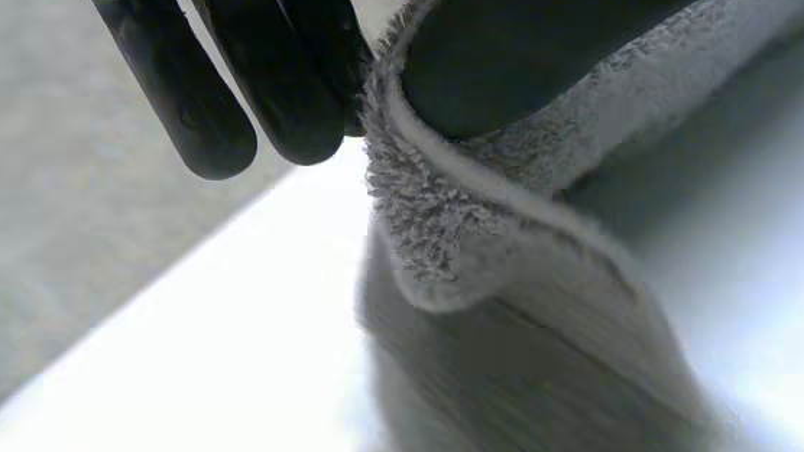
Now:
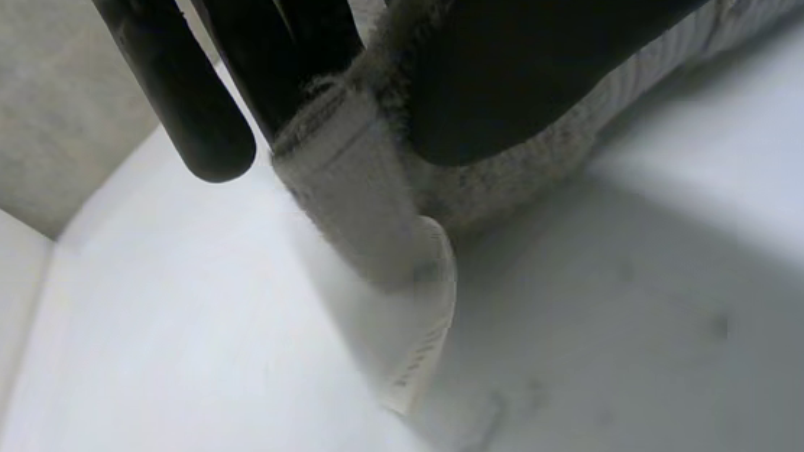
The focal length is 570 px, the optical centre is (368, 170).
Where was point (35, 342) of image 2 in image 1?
out of view
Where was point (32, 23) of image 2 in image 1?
[6, 215]
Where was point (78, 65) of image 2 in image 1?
[42, 256]
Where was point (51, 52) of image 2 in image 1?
[18, 242]
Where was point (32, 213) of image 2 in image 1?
out of view
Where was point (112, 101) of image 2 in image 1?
[67, 292]
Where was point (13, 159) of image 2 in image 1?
out of view
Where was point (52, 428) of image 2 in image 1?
out of view
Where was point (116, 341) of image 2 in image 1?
out of view
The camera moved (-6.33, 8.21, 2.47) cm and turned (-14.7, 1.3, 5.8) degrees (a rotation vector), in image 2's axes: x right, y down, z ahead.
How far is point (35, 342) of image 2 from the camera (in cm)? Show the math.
Same point in image 1: out of view, so can't triangulate
Depth ≈ 43.2 cm
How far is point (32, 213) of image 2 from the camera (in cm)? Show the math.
Same point in image 1: out of view, so can't triangulate
Depth ≈ 62.3 cm
